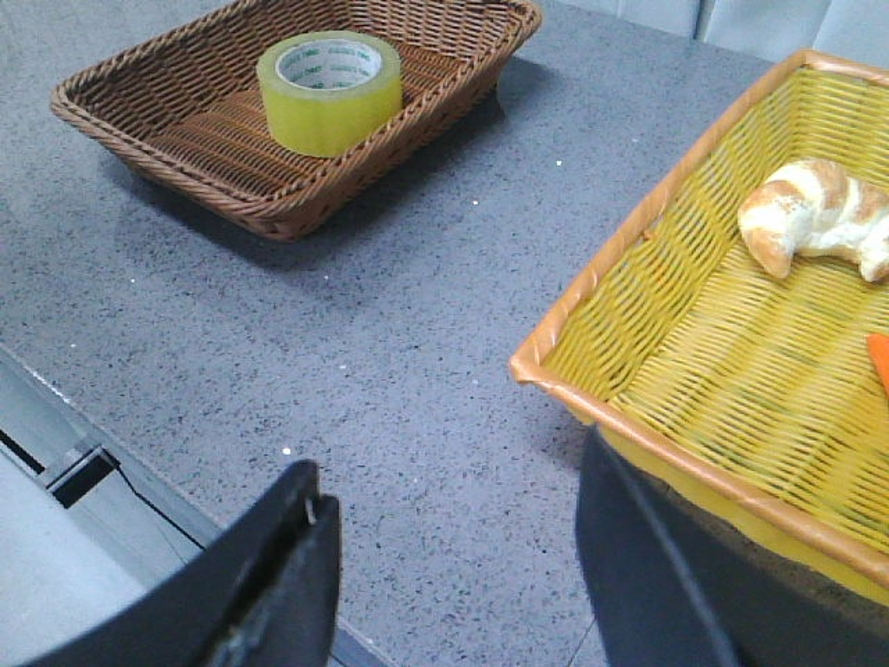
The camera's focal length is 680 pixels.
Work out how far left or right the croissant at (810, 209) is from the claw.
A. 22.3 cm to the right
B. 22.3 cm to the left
A. 22.3 cm to the right
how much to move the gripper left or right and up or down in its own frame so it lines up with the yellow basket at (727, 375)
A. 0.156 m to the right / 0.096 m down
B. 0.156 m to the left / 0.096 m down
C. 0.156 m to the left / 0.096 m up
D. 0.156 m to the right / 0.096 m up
A. 0.156 m to the right / 0.096 m down
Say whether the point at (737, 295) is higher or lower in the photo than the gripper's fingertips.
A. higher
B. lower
A. higher
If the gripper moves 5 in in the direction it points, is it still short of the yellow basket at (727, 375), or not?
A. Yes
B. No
A. Yes
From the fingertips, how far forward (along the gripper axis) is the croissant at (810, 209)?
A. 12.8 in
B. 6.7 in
A. 12.8 in
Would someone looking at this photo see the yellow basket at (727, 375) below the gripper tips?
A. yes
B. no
B. no
